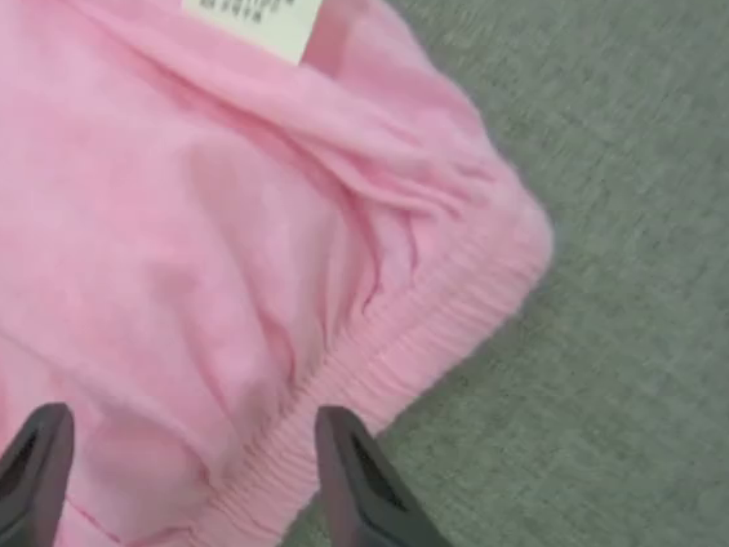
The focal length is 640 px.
> How far is the gathered waistband at column 392, row 365 from me, looking through this camera?
1. 27.0 centimeters 2. 13.7 centimeters
2
> How far is pixel column 471, row 377 from me, looking through this camera?
1. 6.9 centimeters 2. 32.1 centimeters 3. 14.9 centimeters
3
> How far is pixel column 207, row 178 from me, looking through this camera?
1. 13.4 centimeters 2. 9.4 centimeters
1
> How far is pixel column 301, row 325 from me, looking through this camera?
1. 13.5 centimeters 2. 20.2 centimeters
1
> How far is pixel column 199, row 152 from me, looking through this camera?
1. 13.4 centimeters 2. 24.3 centimeters
1
> How far is pixel column 581, row 363 from me, looking through this camera?
1. 45.5 centimeters 2. 26.3 centimeters 3. 15.2 centimeters
3
